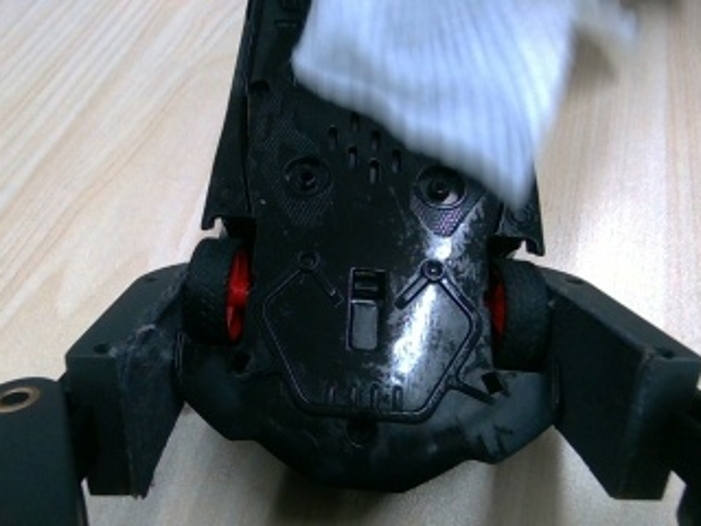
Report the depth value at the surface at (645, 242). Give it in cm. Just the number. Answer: 12.1
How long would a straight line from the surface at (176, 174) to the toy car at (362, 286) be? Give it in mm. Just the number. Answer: 90
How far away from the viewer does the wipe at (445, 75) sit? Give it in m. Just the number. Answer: 0.085
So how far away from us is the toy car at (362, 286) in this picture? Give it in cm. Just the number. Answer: 7.8
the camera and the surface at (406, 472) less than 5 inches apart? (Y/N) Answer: Y
